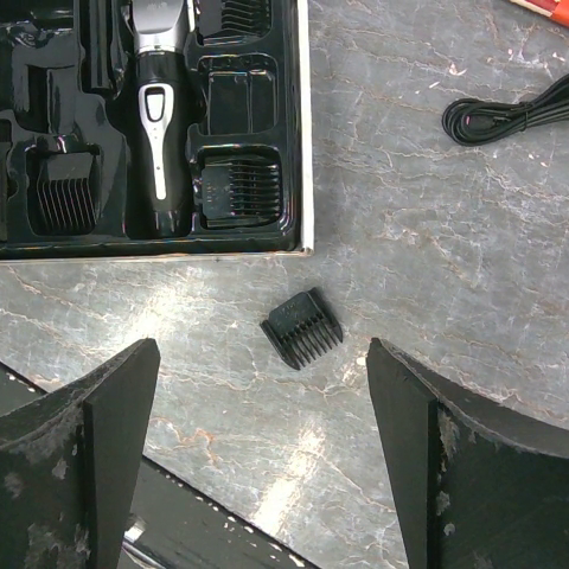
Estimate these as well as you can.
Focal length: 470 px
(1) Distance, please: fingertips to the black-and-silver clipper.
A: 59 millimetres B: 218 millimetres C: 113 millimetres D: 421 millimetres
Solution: B: 218 millimetres
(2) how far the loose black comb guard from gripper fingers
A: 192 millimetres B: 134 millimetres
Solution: A: 192 millimetres
